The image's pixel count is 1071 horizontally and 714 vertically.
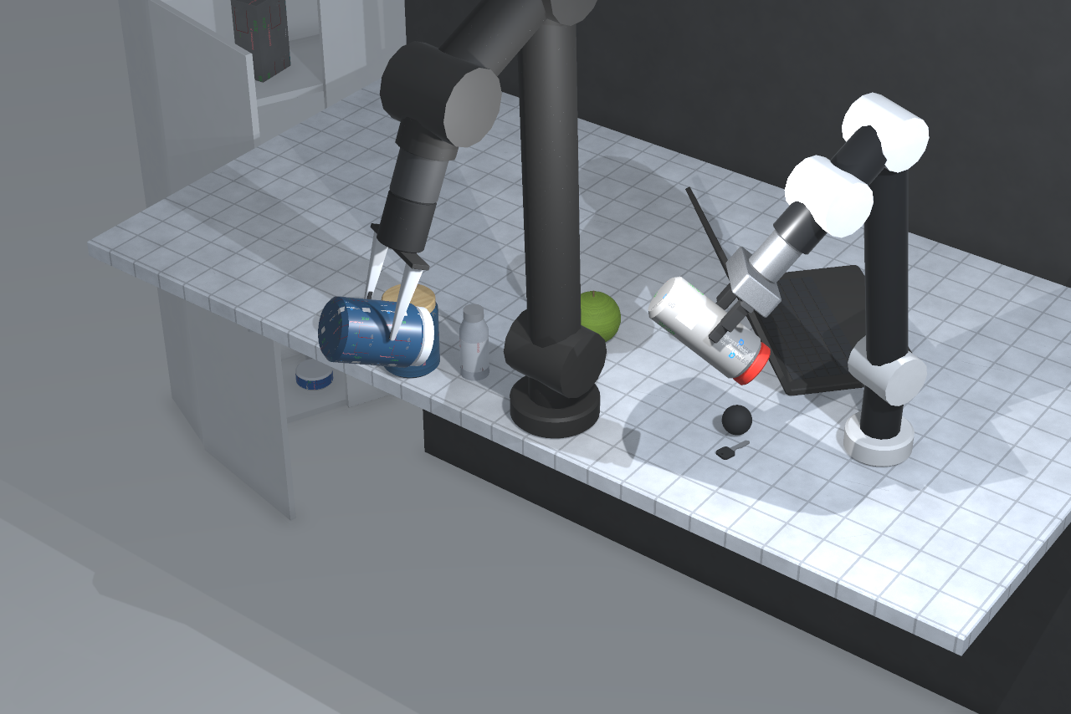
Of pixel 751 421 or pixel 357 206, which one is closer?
pixel 751 421

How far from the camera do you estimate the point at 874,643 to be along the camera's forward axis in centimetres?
368.1

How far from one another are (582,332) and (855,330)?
0.490 meters

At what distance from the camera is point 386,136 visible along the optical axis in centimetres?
346.1

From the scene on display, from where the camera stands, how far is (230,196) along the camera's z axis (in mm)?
3287

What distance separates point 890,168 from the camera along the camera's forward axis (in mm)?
2374

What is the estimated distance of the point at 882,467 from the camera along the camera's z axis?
105.25 inches

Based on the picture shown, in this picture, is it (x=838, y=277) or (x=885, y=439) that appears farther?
(x=838, y=277)

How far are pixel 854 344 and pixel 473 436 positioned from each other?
1387 mm

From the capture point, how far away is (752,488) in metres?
2.636

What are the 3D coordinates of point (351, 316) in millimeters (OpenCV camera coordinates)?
(-223, -49, 2344)

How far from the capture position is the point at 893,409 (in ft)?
8.662

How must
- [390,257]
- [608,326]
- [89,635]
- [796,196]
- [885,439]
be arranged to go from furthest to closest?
[89,635], [390,257], [608,326], [885,439], [796,196]

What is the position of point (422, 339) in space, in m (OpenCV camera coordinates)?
(-0.139, -0.021, 2.397)

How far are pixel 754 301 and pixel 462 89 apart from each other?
43.2 centimetres

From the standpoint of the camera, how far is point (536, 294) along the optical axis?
8.613 ft

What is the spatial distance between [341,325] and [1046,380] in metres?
1.103
